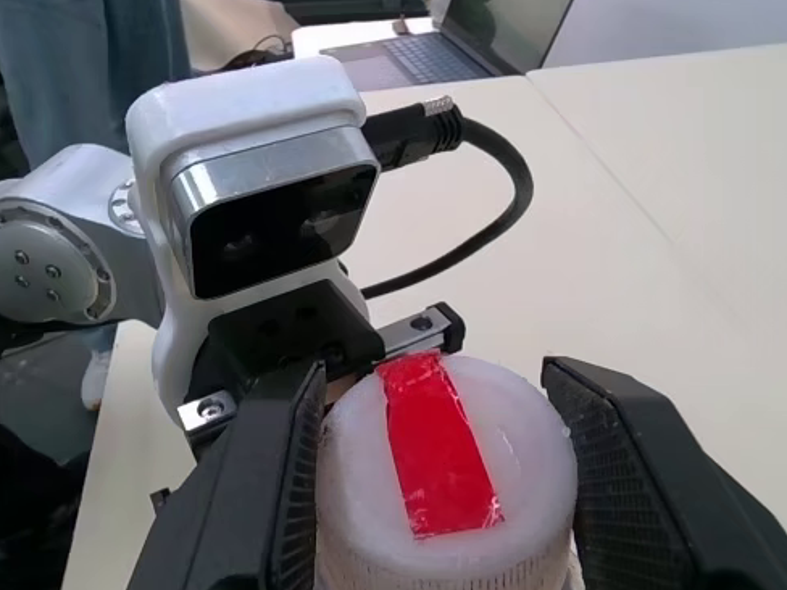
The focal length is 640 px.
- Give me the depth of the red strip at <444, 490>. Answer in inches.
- Roughly 3.2 inches.
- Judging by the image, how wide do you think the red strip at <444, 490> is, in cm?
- Roughly 1.2 centimetres.
